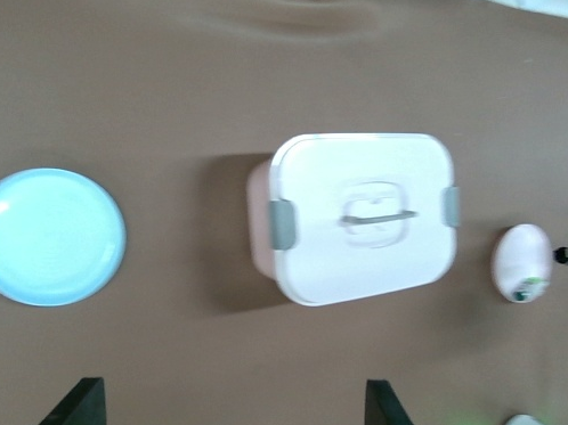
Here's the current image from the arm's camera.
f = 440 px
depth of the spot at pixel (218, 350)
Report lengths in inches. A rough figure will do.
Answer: around 28 inches
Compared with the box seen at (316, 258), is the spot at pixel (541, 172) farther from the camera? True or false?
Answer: true
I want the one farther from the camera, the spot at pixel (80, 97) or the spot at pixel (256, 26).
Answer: the spot at pixel (256, 26)
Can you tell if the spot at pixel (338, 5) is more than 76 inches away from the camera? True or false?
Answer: false
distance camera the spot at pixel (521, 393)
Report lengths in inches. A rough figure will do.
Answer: around 43 inches
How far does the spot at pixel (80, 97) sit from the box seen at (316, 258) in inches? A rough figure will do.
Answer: around 16 inches
